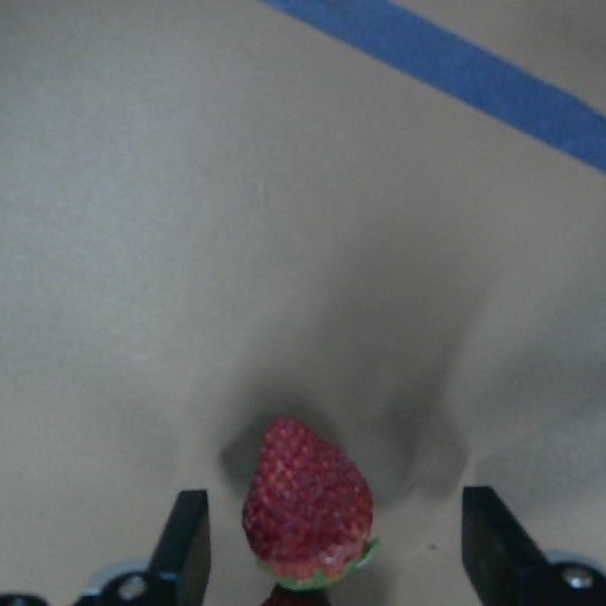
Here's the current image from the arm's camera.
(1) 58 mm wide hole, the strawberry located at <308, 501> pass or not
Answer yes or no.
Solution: yes
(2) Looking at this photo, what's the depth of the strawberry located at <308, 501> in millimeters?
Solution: 128
